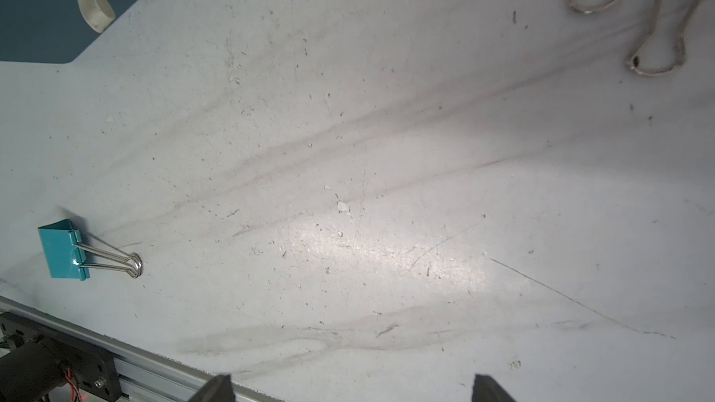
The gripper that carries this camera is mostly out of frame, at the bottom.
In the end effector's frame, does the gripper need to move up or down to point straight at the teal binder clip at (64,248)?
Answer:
Move the gripper down.
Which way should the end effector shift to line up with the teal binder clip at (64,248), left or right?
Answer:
Looks like left.
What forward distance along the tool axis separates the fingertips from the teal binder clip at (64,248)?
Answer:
Around 17.9 cm to go.
